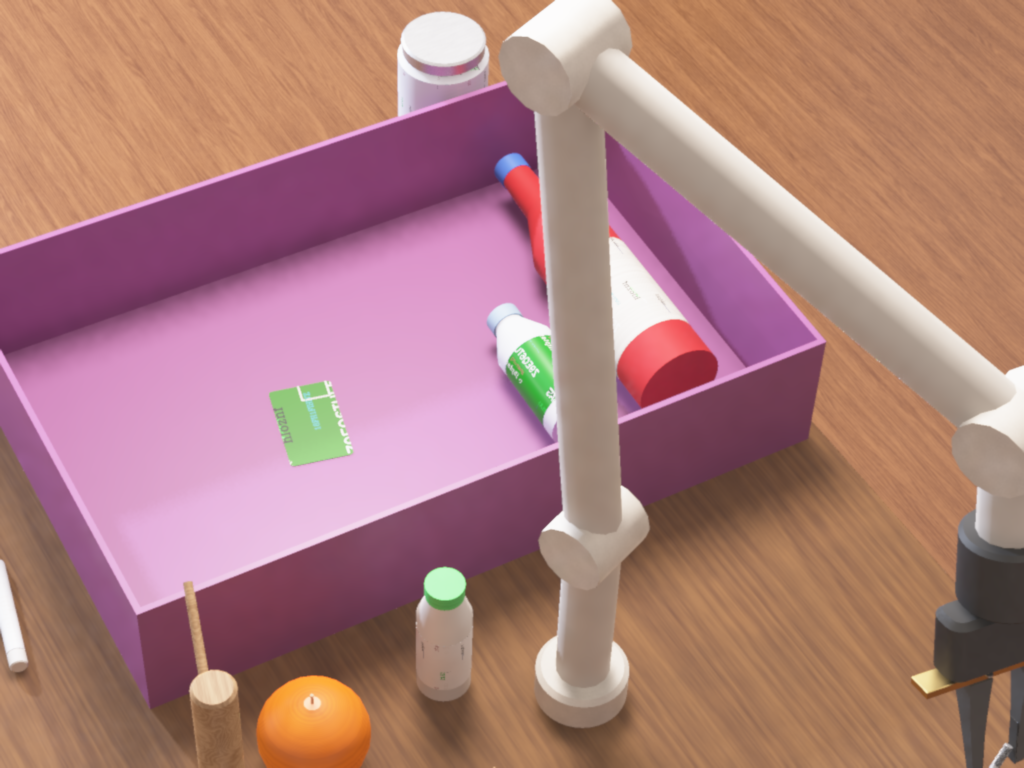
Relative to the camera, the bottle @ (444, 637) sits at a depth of 1.78m.
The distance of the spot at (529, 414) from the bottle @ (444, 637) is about 0.31m.
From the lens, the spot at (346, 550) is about 1.81m away.
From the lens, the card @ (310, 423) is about 2.02m away.
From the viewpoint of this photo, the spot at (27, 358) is 2.06m away.
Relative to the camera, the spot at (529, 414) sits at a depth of 2.04m.
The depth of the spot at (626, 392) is 2.06m.
